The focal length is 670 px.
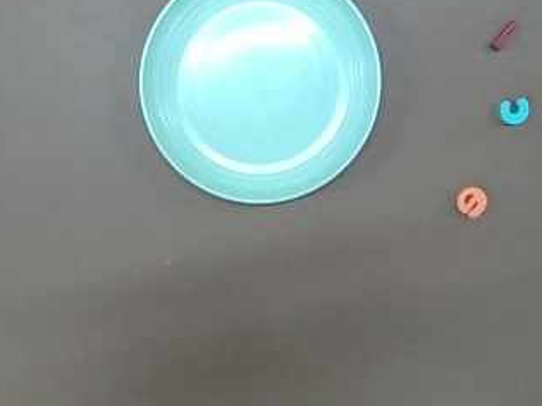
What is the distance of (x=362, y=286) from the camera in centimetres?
59.6

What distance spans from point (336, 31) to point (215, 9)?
10.1cm

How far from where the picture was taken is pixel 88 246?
57.7cm

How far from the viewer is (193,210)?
578mm

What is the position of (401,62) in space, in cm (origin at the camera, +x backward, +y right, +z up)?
(-57.2, 11.1, 12.0)

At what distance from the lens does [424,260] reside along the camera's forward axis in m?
0.596

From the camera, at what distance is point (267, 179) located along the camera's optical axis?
0.566m

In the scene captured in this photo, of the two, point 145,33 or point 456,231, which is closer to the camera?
point 145,33

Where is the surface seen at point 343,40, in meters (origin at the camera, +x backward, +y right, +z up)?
(-0.551, 0.059, 0.135)

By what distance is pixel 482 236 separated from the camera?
596mm

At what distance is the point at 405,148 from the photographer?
0.582 meters

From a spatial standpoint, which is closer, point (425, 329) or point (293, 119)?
point (293, 119)

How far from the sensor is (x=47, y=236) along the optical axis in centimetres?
57.3

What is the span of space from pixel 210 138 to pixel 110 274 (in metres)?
0.149

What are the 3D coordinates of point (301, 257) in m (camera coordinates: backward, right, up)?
(-0.589, 0.026, -0.047)

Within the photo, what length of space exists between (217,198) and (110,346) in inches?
6.42

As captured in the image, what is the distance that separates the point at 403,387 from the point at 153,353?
22.5 centimetres

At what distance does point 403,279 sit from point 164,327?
0.706 ft

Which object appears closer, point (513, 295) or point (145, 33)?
point (145, 33)

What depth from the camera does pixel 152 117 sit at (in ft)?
1.780

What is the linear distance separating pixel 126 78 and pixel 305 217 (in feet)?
0.640
